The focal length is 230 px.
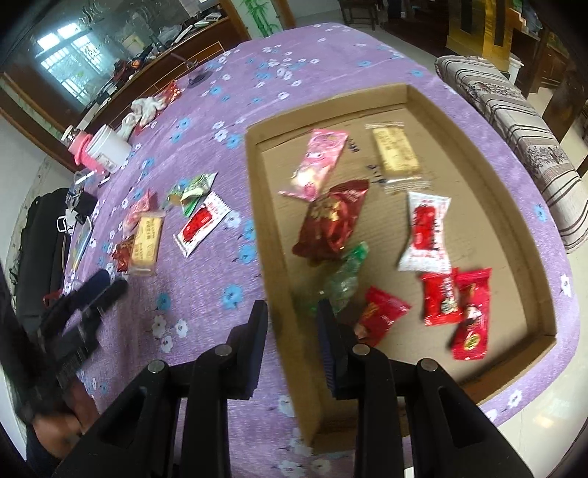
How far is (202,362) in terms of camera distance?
0.225 ft

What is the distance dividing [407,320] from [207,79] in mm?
650

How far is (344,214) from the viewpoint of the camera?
16.7 cm

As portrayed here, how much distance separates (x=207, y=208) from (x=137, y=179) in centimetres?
23.0

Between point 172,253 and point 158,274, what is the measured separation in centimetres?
3.4

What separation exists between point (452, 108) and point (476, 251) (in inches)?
7.65

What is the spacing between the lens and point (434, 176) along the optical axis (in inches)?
7.03

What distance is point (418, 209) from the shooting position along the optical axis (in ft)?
0.514

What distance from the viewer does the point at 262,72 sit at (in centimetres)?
34.6

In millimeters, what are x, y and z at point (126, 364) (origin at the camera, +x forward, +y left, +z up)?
(212, 222, -157)

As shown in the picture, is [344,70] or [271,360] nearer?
[271,360]

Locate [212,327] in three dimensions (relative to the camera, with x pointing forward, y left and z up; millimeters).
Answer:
(198, 77, -77)

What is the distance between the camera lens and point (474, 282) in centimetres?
12.5

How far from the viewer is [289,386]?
12.5cm

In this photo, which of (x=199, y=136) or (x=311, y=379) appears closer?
(x=311, y=379)

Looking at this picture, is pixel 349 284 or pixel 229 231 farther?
pixel 229 231

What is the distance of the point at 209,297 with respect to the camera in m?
0.211

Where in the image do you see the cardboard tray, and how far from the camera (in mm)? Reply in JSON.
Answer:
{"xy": [258, 206], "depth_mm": 192}
